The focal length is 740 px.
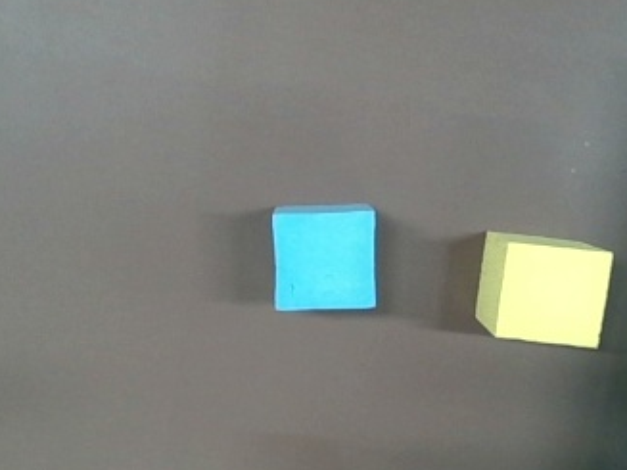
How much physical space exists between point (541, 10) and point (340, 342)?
25.5 cm

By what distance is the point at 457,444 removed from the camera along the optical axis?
52.0 cm

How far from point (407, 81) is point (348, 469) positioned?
271 mm

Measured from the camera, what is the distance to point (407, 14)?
1.609 feet

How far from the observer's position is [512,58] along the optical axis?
493mm

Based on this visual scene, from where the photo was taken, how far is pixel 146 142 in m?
0.498

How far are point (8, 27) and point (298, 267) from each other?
0.250 m

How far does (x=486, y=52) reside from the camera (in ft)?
1.618

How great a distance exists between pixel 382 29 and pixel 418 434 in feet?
0.908

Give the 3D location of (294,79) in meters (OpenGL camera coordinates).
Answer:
(-0.013, 0.101, -0.494)

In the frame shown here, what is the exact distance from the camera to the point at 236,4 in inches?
19.27

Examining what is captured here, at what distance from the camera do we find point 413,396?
0.516 metres

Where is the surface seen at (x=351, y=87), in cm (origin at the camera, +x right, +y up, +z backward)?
(2.5, 9.6, -49.5)

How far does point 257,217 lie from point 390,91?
12.1 cm

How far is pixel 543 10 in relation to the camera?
490 millimetres

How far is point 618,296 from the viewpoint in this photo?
50.9 cm

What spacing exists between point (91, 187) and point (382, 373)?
0.237 metres

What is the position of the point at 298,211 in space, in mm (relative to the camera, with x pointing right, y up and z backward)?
(-9, 13, -448)
